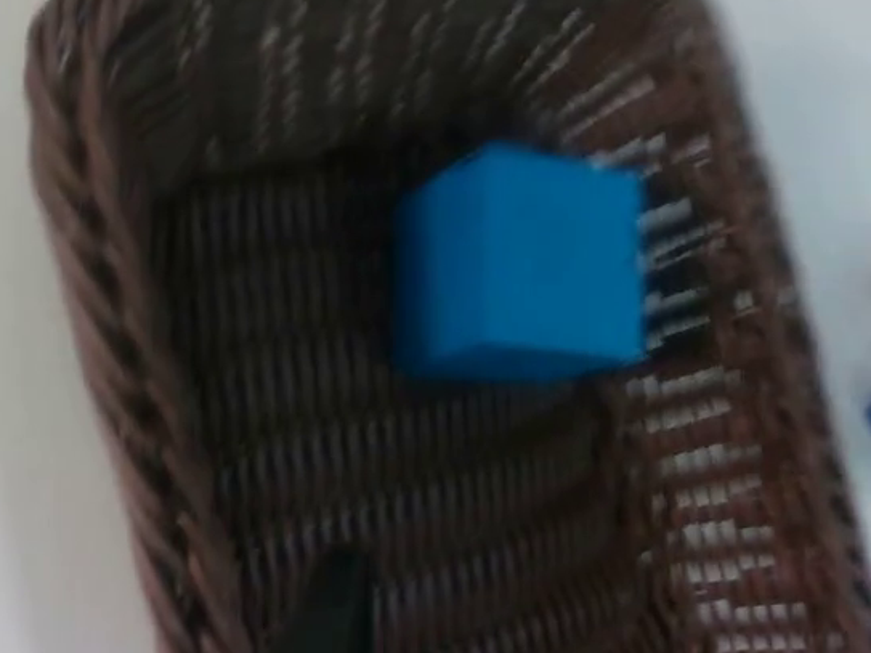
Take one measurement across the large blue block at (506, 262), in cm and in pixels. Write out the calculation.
Actual size ≈ 6.6 cm
Opposite edges: (395, 262), (642, 262)
Size in the image = 642 - 395 = 247 px
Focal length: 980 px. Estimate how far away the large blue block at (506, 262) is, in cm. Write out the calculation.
Depth = focal length × actual size / size in the image = 980 × 6.6 / 247 = 26.2 cm
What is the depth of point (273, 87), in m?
0.26
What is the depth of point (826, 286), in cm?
38.4
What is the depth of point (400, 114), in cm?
29.1
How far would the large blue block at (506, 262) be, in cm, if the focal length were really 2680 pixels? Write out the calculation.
Depth = focal length × actual size / size in the image = 2680 × 6.6 / 247 = 71.6 cm
